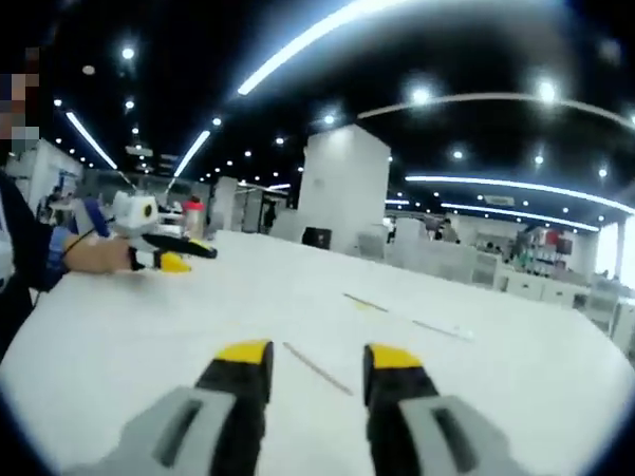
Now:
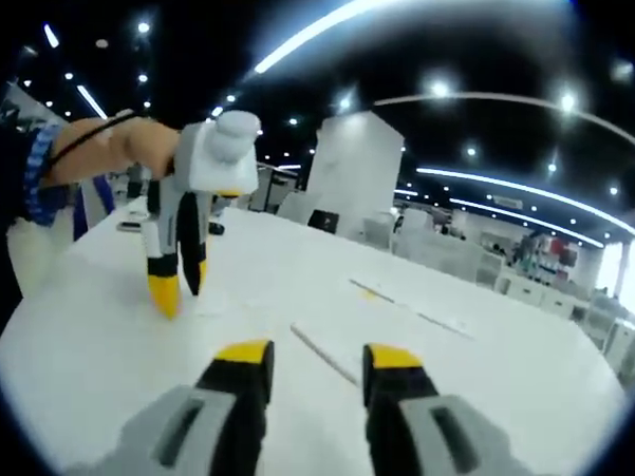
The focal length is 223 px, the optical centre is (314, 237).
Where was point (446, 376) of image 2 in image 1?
[444, 380]
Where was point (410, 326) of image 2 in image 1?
[406, 334]
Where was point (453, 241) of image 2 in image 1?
[448, 245]
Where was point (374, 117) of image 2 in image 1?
[359, 130]
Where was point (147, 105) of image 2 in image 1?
[135, 131]
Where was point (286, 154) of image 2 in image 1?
[276, 174]
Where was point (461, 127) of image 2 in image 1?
[447, 131]
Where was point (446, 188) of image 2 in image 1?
[436, 193]
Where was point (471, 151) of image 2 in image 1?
[458, 154]
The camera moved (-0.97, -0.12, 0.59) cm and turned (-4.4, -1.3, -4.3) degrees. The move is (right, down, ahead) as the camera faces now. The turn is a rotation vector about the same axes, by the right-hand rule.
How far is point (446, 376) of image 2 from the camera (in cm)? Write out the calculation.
Match in image 1: (444, 380)
Lens distortion: too large to triangulate
Depth ≈ 17.2 cm
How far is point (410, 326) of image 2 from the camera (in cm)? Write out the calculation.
Match in image 1: (406, 334)
Lens distortion: too large to triangulate
Depth ≈ 28.7 cm
